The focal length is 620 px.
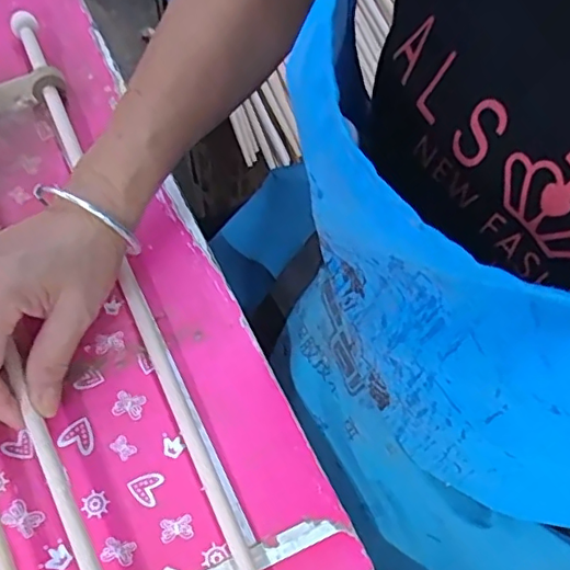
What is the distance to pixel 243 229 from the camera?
1.494ft

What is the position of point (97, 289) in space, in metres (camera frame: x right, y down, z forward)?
(-0.106, 0.005, 0.348)

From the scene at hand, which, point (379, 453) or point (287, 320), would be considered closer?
point (379, 453)

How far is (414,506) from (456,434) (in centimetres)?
9.1

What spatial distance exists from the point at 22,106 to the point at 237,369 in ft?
0.856

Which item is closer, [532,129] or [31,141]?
[532,129]

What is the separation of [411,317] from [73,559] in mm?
231

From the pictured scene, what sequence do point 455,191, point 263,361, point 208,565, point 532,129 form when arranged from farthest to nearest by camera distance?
point 263,361
point 208,565
point 455,191
point 532,129

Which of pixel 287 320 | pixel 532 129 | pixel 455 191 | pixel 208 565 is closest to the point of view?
pixel 532 129

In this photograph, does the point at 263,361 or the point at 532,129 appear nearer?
the point at 532,129

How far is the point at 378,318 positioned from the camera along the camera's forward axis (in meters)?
0.290

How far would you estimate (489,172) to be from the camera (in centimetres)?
23.5

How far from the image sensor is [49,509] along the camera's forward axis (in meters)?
0.340

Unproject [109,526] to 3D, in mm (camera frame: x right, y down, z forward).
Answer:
(-101, 140, 336)

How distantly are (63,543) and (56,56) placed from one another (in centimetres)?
35.6

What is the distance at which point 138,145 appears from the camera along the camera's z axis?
36.3 cm

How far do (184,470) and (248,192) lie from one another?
29.22 inches

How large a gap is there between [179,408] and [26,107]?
262 millimetres

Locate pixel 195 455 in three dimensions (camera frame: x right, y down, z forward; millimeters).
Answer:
(-54, 103, 358)

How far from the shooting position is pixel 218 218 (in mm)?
1034

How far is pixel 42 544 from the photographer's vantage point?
33.0 centimetres

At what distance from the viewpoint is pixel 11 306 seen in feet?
1.048

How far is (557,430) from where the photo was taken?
22.0 cm
